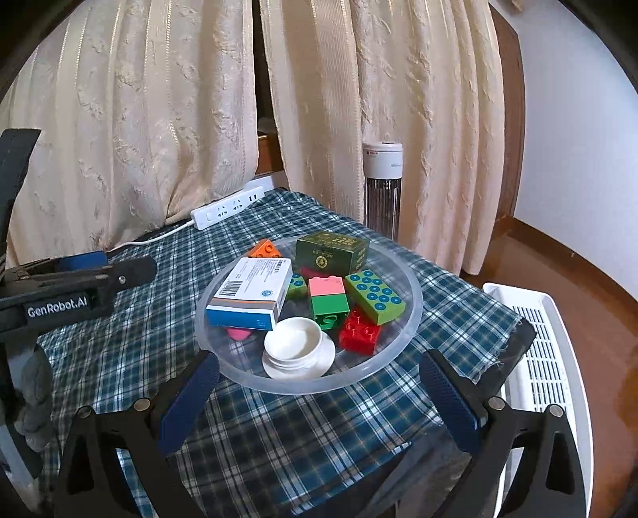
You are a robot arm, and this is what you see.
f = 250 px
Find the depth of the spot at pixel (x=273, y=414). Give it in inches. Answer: 6.7
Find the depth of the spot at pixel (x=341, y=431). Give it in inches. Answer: 6.1
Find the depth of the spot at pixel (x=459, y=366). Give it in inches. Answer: 7.0
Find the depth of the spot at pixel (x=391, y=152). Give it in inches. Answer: 22.5
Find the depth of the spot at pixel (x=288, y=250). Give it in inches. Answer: 12.8
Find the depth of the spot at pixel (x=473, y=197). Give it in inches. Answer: 39.4
